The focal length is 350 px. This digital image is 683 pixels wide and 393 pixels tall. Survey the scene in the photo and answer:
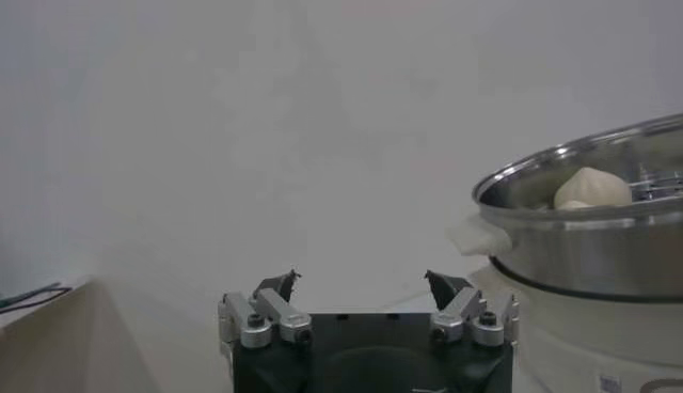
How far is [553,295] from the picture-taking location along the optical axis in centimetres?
29.4

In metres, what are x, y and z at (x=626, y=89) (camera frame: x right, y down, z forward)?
(0.496, -0.190, 0.607)

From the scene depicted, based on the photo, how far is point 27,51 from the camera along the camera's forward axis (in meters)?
0.571

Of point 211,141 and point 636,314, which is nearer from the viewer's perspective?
point 636,314

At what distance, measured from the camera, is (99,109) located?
59.6 cm

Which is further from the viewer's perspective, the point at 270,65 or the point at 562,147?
the point at 270,65

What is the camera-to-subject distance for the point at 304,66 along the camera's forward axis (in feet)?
1.973

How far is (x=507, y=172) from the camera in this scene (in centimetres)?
43.8

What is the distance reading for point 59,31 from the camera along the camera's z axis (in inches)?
22.41

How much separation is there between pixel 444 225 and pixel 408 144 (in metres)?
0.171

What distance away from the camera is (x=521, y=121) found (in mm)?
633

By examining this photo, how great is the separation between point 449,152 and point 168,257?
0.558 m

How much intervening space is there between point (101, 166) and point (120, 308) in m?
0.273

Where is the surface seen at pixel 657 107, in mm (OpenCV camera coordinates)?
(553, -159, 611)

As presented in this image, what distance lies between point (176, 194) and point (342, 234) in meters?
0.309

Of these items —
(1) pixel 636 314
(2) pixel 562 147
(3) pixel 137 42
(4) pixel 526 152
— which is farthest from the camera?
(4) pixel 526 152

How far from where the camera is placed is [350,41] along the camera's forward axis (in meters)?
0.596

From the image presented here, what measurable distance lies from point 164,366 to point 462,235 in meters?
0.670

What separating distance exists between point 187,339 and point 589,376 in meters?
0.664

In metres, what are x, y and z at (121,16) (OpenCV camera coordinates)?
(-0.365, -0.297, 0.571)

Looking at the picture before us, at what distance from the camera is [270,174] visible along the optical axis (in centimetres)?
63.4

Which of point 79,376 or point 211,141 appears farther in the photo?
point 79,376

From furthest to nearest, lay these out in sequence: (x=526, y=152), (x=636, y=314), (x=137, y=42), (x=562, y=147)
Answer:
1. (x=526, y=152)
2. (x=137, y=42)
3. (x=562, y=147)
4. (x=636, y=314)
